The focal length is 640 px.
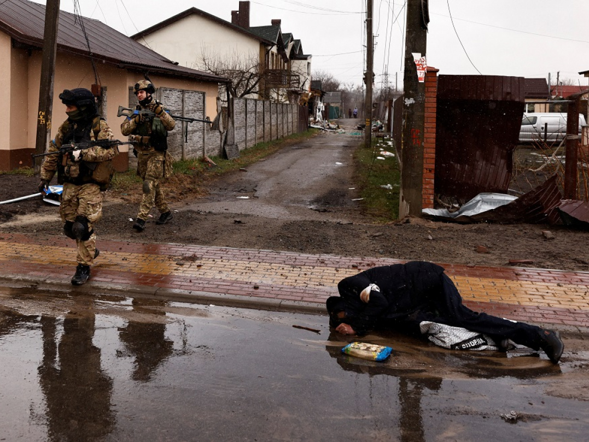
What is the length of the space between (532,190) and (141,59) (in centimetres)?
1276

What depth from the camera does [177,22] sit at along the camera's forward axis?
4339 centimetres

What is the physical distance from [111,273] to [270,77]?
37288 millimetres

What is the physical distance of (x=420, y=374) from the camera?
4639mm

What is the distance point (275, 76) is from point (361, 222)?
111ft

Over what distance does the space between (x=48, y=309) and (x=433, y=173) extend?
266 inches

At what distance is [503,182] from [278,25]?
4564cm

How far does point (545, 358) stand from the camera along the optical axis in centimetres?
509

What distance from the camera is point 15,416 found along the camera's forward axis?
3.74 m

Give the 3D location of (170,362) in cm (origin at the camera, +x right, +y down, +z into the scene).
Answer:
(-91, 104, 471)

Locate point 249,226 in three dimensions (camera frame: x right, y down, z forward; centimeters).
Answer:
(-70, 9, 979)

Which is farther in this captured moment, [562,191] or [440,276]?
[562,191]

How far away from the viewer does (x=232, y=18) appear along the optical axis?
52.9 meters

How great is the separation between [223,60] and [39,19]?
2680 cm

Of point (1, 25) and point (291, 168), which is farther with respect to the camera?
point (291, 168)

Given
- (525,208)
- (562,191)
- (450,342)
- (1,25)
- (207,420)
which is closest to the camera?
(207,420)

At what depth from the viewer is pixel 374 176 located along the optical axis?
1715 centimetres

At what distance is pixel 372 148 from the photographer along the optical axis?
2846 centimetres

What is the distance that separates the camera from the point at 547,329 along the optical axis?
5.46m

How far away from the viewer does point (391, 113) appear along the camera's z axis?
3813 centimetres

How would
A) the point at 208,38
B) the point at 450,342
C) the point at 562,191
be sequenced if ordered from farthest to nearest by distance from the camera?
1. the point at 208,38
2. the point at 562,191
3. the point at 450,342

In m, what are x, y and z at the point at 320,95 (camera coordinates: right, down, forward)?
(3.02, -14.45, 73.40)

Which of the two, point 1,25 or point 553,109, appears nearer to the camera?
point 1,25
